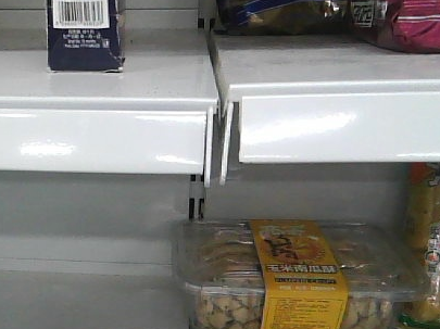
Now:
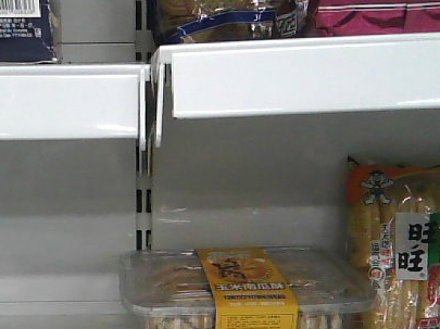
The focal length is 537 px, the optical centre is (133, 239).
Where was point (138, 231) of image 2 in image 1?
[191, 199]
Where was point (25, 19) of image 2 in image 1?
[94, 30]
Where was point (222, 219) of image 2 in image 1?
[277, 191]
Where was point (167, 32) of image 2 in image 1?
[234, 7]
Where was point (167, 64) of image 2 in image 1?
[236, 102]
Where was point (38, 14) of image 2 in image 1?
[107, 25]
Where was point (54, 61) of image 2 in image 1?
[121, 72]
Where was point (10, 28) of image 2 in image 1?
[78, 39]
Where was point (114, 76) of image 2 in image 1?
[183, 113]
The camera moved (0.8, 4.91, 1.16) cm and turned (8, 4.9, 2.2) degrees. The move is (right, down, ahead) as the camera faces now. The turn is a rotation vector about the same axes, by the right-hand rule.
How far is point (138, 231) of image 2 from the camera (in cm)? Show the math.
Same point in image 1: (191, 199)
Lens distortion: small
Without the rotation = (191, 199) rotated by (-8, -4.9, -2.2) degrees = (145, 273)
Parallax in y = 273 − 231 = 42 px
Pixels from centre = 273 − 239 = 34 px
Depth = (focal length × move down − pixels from centre × move ahead) / parallax = (537 × 4.91 − 34 × 1.16) / 42 = (2636.67 − 39.44) / 42 = 2597.23 / 42 = 61.8 cm
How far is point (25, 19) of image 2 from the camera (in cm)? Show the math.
Same point in image 1: (94, 30)
Lens distortion: small
Without the rotation = (94, 30) rotated by (-8, -4.9, -2.2) degrees = (44, 113)
Parallax in y = 113 − 19 = 94 px
Pixels from centre = 113 − 239 = -126 px
Depth = (focal length × move down − pixels from centre × move ahead) / parallax = (537 × 4.91 − (-126) × 1.16) / 94 = (2636.67 − (-146.16)) / 94 = 2782.83 / 94 = 29.6 cm
